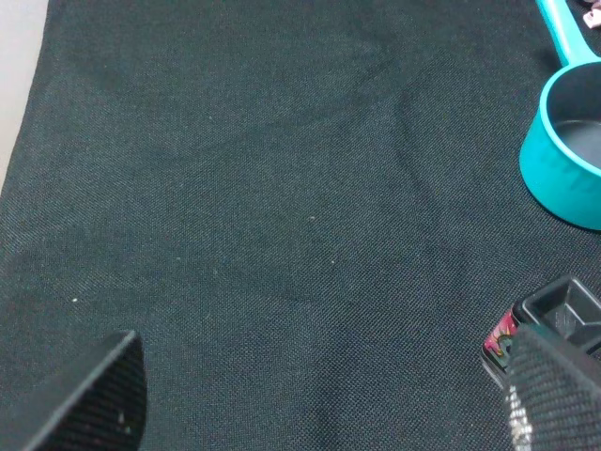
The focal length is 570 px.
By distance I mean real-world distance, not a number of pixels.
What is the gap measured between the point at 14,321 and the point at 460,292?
1.007 feet

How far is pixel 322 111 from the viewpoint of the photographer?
484mm

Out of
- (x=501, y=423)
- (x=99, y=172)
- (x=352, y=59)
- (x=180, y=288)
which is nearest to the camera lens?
(x=501, y=423)

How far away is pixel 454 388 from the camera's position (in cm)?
36.4

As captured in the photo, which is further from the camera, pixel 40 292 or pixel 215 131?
pixel 215 131

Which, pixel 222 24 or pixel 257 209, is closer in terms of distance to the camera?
pixel 257 209

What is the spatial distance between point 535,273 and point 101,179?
334 mm

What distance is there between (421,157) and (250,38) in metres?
0.20

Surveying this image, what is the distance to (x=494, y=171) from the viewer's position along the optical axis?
0.45m

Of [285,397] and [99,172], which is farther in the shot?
[99,172]

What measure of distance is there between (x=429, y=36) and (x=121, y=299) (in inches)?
13.97

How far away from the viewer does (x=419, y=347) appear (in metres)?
0.38

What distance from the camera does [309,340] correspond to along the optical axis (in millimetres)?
381

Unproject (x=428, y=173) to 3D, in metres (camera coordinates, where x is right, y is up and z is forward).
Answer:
(0.097, 0.044, 0.450)

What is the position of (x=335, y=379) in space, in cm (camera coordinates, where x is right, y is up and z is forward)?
(1.9, -9.7, 36.7)

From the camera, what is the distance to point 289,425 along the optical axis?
353 millimetres

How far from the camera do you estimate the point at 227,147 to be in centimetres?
46.7

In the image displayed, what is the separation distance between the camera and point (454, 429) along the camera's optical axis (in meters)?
0.35

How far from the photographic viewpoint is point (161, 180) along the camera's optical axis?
0.45 metres

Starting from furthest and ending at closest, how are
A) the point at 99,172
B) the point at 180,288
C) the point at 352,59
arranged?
1. the point at 352,59
2. the point at 99,172
3. the point at 180,288

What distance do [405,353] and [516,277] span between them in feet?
0.33

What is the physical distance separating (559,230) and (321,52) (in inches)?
10.08

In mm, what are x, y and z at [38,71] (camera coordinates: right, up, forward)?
(-240, 141, 517)
